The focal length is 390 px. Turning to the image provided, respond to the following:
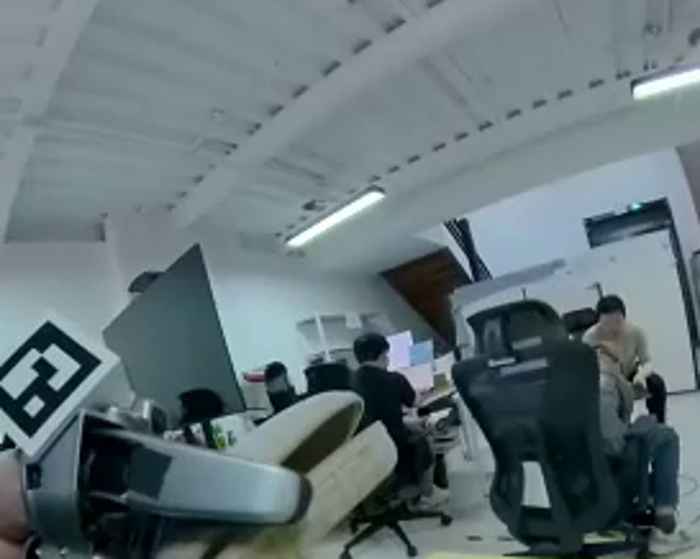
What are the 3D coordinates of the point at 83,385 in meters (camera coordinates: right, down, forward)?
(-0.127, 0.042, 0.161)

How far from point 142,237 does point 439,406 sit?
2.972 meters

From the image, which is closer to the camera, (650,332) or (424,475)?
(424,475)

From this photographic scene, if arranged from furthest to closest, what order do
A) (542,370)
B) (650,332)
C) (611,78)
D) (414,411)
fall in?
(650,332) → (611,78) → (414,411) → (542,370)

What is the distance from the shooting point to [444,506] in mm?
2192

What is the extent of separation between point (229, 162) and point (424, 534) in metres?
3.049

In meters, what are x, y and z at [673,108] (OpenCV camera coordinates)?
(2.810, -1.767, 2.920)

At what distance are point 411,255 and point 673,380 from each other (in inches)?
139.92

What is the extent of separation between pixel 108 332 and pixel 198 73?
1611 mm

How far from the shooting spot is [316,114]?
8.680 feet

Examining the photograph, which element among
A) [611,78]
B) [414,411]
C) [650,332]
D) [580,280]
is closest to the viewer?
[414,411]

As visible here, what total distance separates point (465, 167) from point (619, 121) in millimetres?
1529

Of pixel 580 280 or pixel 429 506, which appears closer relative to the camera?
pixel 429 506

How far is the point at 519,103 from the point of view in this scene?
3.232 metres

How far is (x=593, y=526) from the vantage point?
2.868 feet

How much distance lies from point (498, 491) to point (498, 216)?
226.61 inches

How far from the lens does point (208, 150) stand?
304.8 centimetres

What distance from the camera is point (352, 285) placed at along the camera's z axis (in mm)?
5357

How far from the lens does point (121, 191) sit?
3.144 m

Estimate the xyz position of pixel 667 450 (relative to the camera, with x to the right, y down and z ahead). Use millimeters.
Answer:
(1343, 627, 1197)

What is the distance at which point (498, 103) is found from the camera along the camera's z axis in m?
3.208

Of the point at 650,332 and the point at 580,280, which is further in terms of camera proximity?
the point at 580,280

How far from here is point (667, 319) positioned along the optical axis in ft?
11.460
